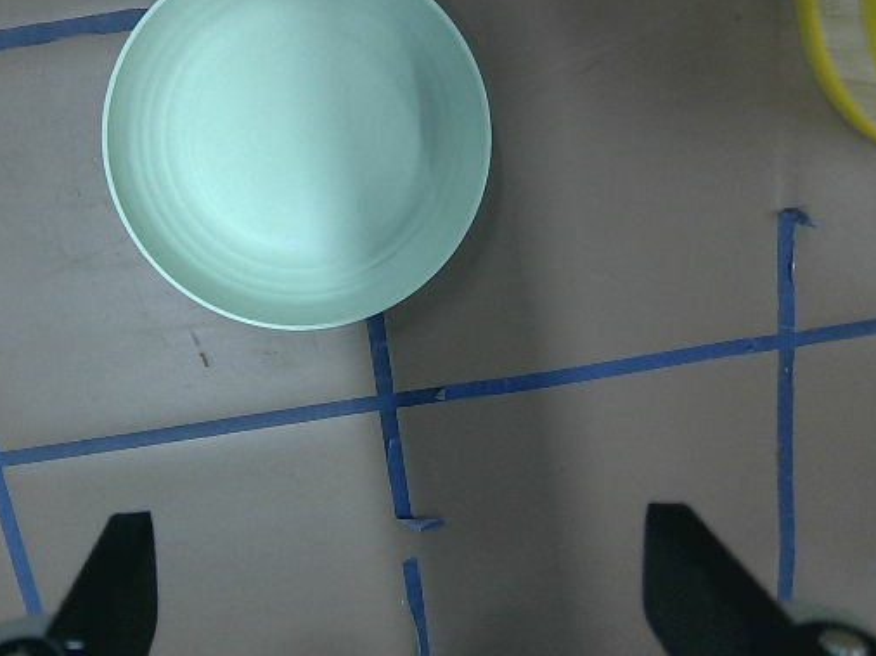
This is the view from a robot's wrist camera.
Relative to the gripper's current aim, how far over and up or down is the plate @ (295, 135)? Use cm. Left: 3.4 cm and up: 8.4 cm.
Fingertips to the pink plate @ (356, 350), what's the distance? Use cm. This photo doesn't show any pink plate.
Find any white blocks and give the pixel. I'd need a view that shows the white blocks, and this one doesn't.
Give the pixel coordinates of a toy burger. I can't see the toy burger here.
